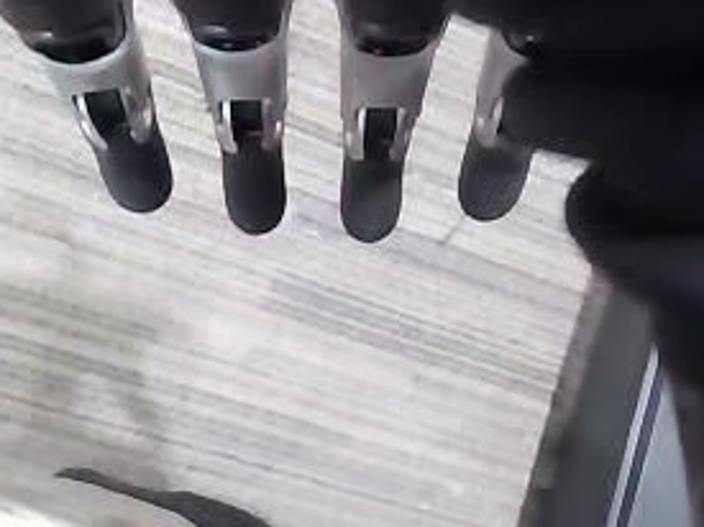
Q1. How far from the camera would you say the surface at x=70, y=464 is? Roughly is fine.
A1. Looks like 53 centimetres.

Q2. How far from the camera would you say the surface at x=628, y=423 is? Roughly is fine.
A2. Looks like 51 centimetres.

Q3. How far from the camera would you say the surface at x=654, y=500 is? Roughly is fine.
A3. Looks like 50 centimetres.

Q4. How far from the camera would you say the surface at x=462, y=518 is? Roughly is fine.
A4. Looks like 60 centimetres.

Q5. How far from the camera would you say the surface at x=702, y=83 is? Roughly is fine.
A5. Looks like 6 centimetres.

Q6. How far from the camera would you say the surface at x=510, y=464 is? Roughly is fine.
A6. Looks like 62 centimetres.

